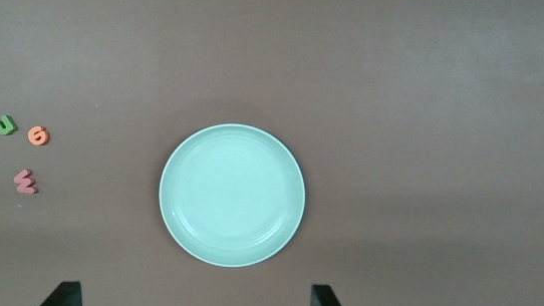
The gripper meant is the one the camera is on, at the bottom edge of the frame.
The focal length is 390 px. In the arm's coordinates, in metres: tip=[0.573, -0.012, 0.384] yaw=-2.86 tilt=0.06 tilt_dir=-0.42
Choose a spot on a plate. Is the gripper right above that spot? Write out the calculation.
Plate: at (233, 188)
Where the gripper would land: (227, 173)
Offset right in the image ≈ 0.008 m
Offset up in the image ≈ -0.021 m
Image right, in the arm's axes = (cos(yaw), sin(yaw)) = (cos(-2.86), sin(-2.86)) = (-0.961, -0.278)
Image up, in the arm's axes = (-sin(yaw), cos(yaw)) = (0.278, -0.961)
Move = offset right × image right + offset up × image up = 0.008 × (-0.961, -0.278) + (-0.021) × (0.278, -0.961) = (-0.014, 0.018) m
New position = tip + move = (0.573, -0.012) + (-0.014, 0.018) = (0.559, 0.006) m
Length of the move = √((-0.014)² + 0.018²) = 0.023 m
Lined up (within 0.02 m)? 0.023 ≥ 0.02, so no
